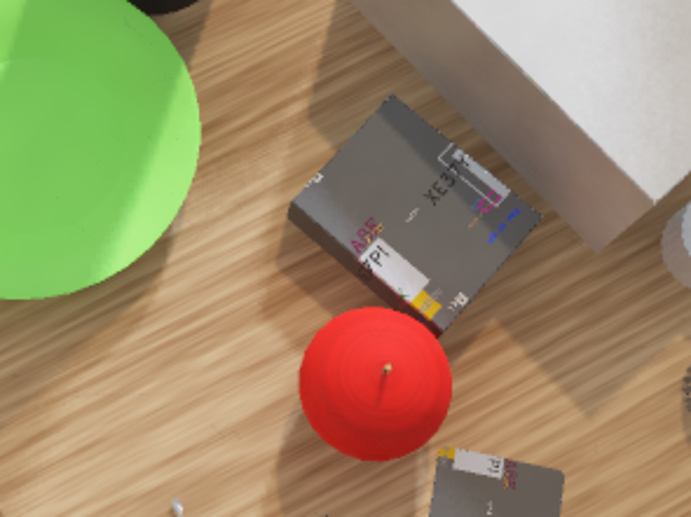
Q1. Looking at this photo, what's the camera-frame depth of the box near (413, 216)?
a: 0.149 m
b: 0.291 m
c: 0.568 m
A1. c

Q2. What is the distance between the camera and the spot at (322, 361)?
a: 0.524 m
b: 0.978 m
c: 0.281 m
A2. a

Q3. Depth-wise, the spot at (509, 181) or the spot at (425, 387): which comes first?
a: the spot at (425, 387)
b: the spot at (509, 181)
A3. a

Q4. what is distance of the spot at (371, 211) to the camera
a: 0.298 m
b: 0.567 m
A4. b

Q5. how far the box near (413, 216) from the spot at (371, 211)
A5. 0.018 m.

